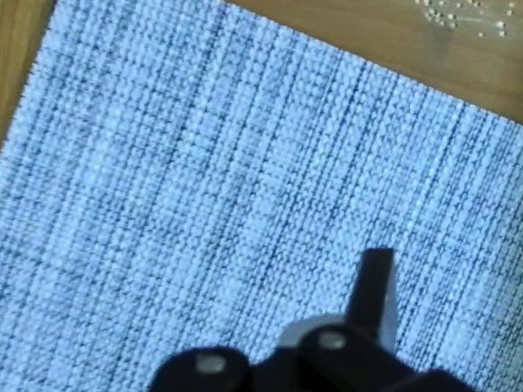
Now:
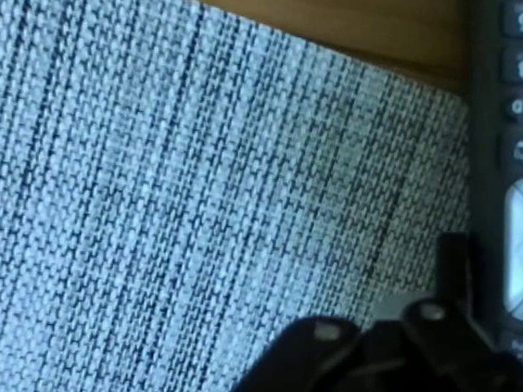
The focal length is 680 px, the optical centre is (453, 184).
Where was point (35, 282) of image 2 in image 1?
[329, 284]
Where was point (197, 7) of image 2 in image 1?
[461, 104]
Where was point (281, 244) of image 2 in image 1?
[497, 268]
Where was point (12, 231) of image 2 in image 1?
[319, 248]
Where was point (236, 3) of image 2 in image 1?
[487, 103]
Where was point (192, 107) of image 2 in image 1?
[448, 169]
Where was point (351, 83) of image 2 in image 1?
out of view
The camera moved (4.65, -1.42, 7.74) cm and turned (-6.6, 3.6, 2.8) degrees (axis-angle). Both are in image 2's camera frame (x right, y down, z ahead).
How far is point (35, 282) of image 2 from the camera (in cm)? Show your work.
Match in image 1: (329, 284)
Lens distortion: small
With the camera's turn undone = (329, 284) rotated by (6.6, -3.6, -2.8) degrees = (289, 213)
Disparity in x = 289 − 35 = 254 px
Pixels from centre = 289 − 453 = -164 px
Depth = (focal length × move right − pixels from centre × move ahead) ÷ disparity = (680 × 4.65 − (-164) × 7.74) ÷ 254 = (3162 − (-1269.36)) ÷ 254 = 4431.36 ÷ 254 = 17.4 cm
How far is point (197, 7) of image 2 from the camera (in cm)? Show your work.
Match in image 1: (461, 104)
Lens distortion: small
With the camera's turn undone = (461, 104) rotated by (6.6, -3.6, -2.8) degrees = (412, 24)
Disparity in x = 412 − 197 = 215 px
Pixels from centre = 412 − 453 = -41 px
Depth = (focal length × move right − pixels from centre × move ahead) ÷ disparity = (680 × 4.65 − (-41) × 7.74) ÷ 215 = (3162 − (-317.34)) ÷ 215 = 3479.34 ÷ 215 = 16.2 cm
